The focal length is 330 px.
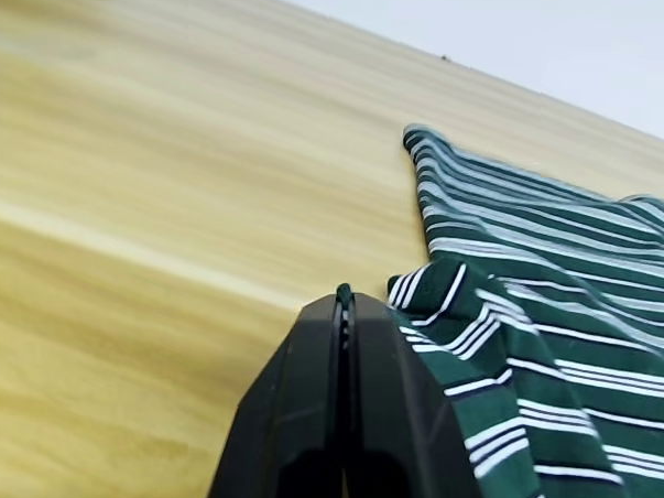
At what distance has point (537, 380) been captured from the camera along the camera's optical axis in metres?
0.12

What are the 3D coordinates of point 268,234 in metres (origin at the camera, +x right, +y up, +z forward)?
(-0.033, 0.008, 0.175)

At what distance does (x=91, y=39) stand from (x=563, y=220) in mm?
413

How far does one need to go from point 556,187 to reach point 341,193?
22.3 cm

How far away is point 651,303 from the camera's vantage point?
208 mm

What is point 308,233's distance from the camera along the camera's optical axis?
0.18 meters

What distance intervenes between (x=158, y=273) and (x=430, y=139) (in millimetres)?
251

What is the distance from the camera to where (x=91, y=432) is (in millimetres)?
92

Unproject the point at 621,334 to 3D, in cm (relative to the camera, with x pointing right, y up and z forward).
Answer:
(14.3, -4.2, 16.1)

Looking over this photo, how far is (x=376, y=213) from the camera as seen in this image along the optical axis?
21.6 centimetres

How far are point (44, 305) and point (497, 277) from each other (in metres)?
0.20

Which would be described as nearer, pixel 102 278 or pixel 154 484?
pixel 154 484

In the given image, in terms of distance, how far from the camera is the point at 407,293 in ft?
0.47

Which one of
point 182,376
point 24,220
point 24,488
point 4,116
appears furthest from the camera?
point 4,116

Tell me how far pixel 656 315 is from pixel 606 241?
0.07m

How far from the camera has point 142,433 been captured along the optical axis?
95 millimetres

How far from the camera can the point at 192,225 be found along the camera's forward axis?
0.16 m

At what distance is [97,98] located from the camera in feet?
0.74

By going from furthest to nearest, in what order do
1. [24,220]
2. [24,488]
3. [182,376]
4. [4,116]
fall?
[4,116] → [24,220] → [182,376] → [24,488]

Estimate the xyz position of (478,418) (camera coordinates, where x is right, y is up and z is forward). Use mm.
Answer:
(49, -56, 108)

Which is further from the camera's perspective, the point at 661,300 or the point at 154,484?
the point at 661,300

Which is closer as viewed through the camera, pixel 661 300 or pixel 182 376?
pixel 182 376

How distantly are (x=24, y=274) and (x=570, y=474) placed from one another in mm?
200
